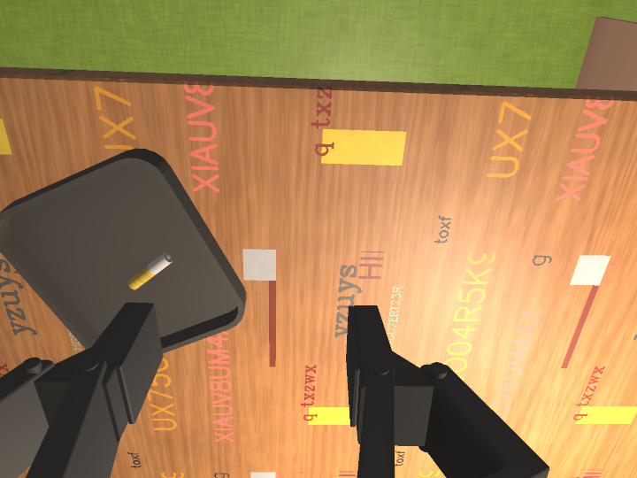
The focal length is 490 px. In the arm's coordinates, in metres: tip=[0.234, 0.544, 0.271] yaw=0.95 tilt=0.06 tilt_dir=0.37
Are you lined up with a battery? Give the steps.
Battery: pixel (149, 271)
Going straight down, the gripper lands at: (277, 125)
Error right in the picture ≈ -0.110 m
Error up in the picture ≈ -0.120 m
Picture right, in the arm's axes = (cos(yaw), sin(yaw)) = (cos(0.95), sin(0.95)) = (0.582, 0.813)
Picture up, in the arm's axes = (-sin(yaw), cos(yaw)) = (-0.813, 0.582)
Move = error right × picture right + error up × picture up = -0.110 × (0.582, 0.813) + (-0.120) × (-0.813, 0.582) = (0.034, -0.159) m
Target = tip + move = (0.234, 0.544) + (0.034, -0.159) = (0.268, 0.385) m
Length of the move = √(0.034² + (-0.159)²) = 0.163 m
Lined up (within 0.02 m)? 0.163 ≥ 0.02, so no
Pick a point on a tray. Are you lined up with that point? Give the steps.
Tray: pixel (116, 243)
Going straight down, the gripper lands at: (277, 125)
Error right in the picture ≈ -0.137 m
Error up in the picture ≈ -0.099 m
Picture right, in the arm's axes = (cos(yaw), sin(yaw)) = (cos(0.95), sin(0.95)) = (0.582, 0.813)
Picture up, in the arm's axes = (-sin(yaw), cos(yaw)) = (-0.813, 0.582)
Move = error right × picture right + error up × picture up = -0.137 × (0.582, 0.813) + (-0.099) × (-0.813, 0.582) = (0.001, -0.169) m
Target = tip + move = (0.234, 0.544) + (0.001, -0.169) = (0.235, 0.375) m
Length of the move = √(0.001² + (-0.169)²) = 0.169 m
Lined up (within 0.02 m)? 0.169 ≥ 0.02, so no
